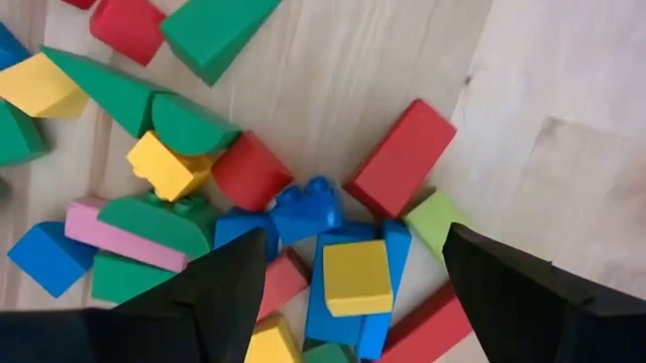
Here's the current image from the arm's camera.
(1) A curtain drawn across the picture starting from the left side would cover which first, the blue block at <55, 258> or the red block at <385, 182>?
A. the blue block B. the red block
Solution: A
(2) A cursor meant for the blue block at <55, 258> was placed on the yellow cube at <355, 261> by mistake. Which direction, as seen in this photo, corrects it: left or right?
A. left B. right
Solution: A
